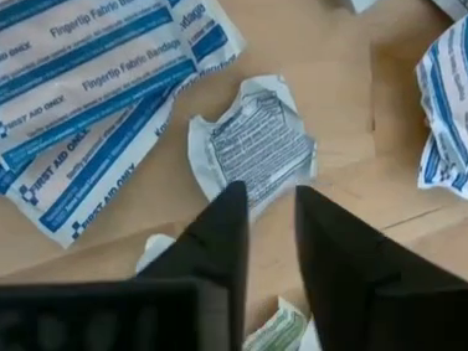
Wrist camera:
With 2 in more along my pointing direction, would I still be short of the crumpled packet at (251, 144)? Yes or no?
No.
